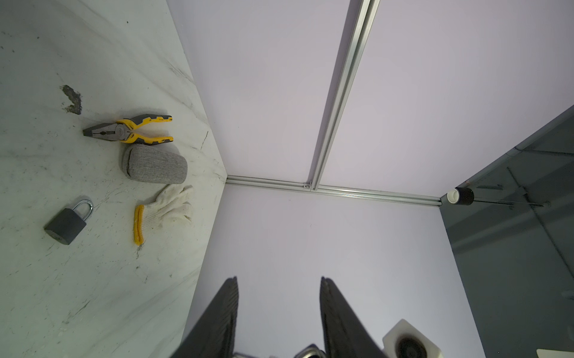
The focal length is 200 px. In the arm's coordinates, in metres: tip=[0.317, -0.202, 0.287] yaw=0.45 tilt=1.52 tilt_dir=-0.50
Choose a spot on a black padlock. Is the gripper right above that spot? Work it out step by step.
Black padlock: pixel (66, 224)
Spot straight below the gripper: left of the image
Error right in the image ≈ -0.001 m
Error up in the image ≈ -0.145 m
Image right, in the arm's axes = (cos(yaw), sin(yaw)) = (cos(0.45), sin(0.45)) = (0.900, 0.435)
Image up, in the arm's axes = (-sin(yaw), cos(yaw)) = (-0.435, 0.900)
Move = error right × image right + error up × image up = -0.001 × (0.900, 0.435) + (-0.145) × (-0.435, 0.900) = (0.062, -0.131) m
Goal = tip + move = (0.317, -0.202) + (0.062, -0.131) = (0.379, -0.333) m
Distance to move = √(0.062² + (-0.131)²) = 0.145 m
Lined up (within 0.02 m)? 0.145 ≥ 0.02, so no
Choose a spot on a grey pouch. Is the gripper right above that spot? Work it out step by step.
Grey pouch: pixel (155, 169)
Spot straight below the gripper: left of the image
Error right in the image ≈ 0.084 m
Error up in the image ≈ -0.247 m
Image right, in the arm's axes = (cos(yaw), sin(yaw)) = (cos(0.45), sin(0.45)) = (0.900, 0.435)
Image up, in the arm's axes = (-sin(yaw), cos(yaw)) = (-0.435, 0.900)
Move = error right × image right + error up × image up = 0.084 × (0.900, 0.435) + (-0.247) × (-0.435, 0.900) = (0.183, -0.186) m
Goal = tip + move = (0.317, -0.202) + (0.183, -0.186) = (0.500, -0.388) m
Distance to move = √(0.183² + (-0.186)²) = 0.261 m
Lined up (within 0.02 m)? 0.261 ≥ 0.02, so no
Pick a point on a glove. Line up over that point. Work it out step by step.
Glove: pixel (167, 206)
Spot straight below the gripper: left of the image
Error right in the image ≈ 0.024 m
Error up in the image ≈ -0.346 m
Image right, in the arm's axes = (cos(yaw), sin(yaw)) = (cos(0.45), sin(0.45)) = (0.900, 0.435)
Image up, in the arm's axes = (-sin(yaw), cos(yaw)) = (-0.435, 0.900)
Move = error right × image right + error up × image up = 0.024 × (0.900, 0.435) + (-0.346) × (-0.435, 0.900) = (0.172, -0.301) m
Goal = tip + move = (0.317, -0.202) + (0.172, -0.301) = (0.489, -0.503) m
Distance to move = √(0.172² + (-0.301)²) = 0.347 m
Already lined up (within 0.02 m)? 0.347 ≥ 0.02, so no
